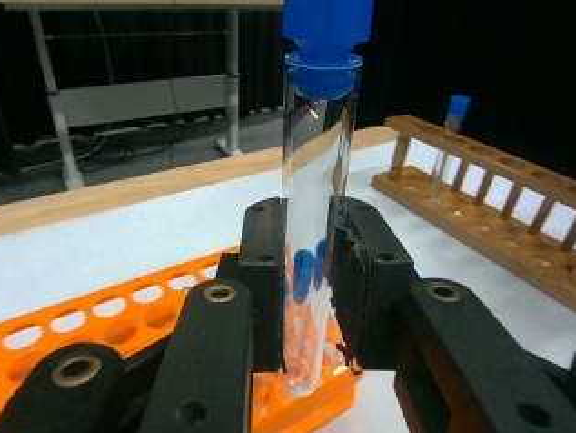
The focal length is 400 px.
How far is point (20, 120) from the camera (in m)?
1.87
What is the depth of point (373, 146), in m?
0.59
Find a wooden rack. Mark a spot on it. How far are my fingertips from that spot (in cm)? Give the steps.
Where the fingertips would meet: pixel (304, 245), depth ≈ 11.4 cm
Wooden rack: pixel (566, 271), depth ≈ 33.4 cm
Ahead = object depth − fingertip depth = 33.4 − 11.4 = 22.0 cm
Right of the fingertips ≈ 24.3 cm
Down from the fingertips ≈ 3.8 cm
Straight-line distance = √(ahead² + right² + down²) = √(22.0² + 24.3² + 3.8²) = 33.0 cm
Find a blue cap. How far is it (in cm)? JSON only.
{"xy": [458, 102], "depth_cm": 36.0}
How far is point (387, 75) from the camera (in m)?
1.37
